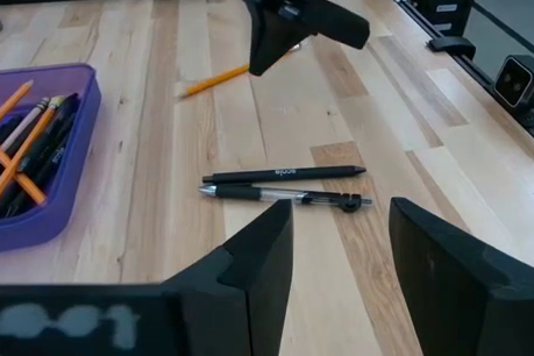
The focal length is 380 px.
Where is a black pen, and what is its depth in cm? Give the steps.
Position in the image: (348, 200)
Edges: (199, 188), (365, 204)
Span in the image = sqrt((365 - 199)^2 + (204 - 188)^2) = 167 px
Real span: about 14.1 cm
Distance = focal length * real span / span in the image = 380 * 14.1 / 167 = 32.1 cm
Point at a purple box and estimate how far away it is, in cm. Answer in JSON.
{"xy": [27, 229], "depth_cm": 26.7}
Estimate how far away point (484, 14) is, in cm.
253.3
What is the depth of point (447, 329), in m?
0.073
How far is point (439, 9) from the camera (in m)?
0.795
